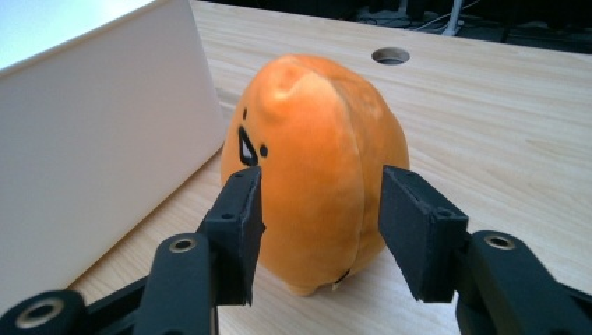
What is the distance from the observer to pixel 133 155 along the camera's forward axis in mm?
214

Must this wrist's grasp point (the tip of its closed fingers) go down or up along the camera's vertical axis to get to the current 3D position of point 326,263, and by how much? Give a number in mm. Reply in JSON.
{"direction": "down", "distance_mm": 40}

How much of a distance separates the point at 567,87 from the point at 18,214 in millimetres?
497

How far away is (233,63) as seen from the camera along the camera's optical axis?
0.441m

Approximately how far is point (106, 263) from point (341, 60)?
0.356m

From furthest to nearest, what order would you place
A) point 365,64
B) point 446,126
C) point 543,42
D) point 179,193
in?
point 543,42 > point 365,64 > point 446,126 > point 179,193

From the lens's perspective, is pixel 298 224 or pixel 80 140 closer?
pixel 298 224

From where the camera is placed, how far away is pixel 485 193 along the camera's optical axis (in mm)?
249

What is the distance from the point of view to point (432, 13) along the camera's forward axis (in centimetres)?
192.7

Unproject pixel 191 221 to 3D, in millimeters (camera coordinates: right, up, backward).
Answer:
(-89, -46, -263)

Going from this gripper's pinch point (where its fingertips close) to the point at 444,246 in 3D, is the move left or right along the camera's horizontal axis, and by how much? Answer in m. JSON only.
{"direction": "right", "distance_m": 0.027}

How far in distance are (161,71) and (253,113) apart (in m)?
0.108

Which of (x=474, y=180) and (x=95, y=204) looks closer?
(x=95, y=204)

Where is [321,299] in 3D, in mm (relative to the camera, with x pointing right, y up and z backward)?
(18, -90, -206)

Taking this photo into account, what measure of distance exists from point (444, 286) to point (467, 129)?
0.273 meters

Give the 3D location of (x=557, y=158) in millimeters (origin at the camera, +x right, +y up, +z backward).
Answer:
(233, 9, -266)

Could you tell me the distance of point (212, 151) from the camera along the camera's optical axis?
29.0 cm

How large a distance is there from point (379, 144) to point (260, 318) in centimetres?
14.5

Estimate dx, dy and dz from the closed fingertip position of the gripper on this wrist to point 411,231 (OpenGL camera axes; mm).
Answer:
(22, -8, 32)

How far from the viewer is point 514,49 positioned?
0.394 meters

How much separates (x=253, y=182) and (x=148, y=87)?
15.4cm

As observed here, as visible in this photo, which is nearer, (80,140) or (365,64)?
(80,140)

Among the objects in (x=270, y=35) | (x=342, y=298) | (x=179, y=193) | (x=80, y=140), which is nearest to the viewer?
(x=80, y=140)

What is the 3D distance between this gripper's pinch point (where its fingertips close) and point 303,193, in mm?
26

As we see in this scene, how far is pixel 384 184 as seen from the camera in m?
0.098

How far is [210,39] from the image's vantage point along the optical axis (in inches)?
20.00

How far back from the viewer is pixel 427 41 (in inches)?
16.97
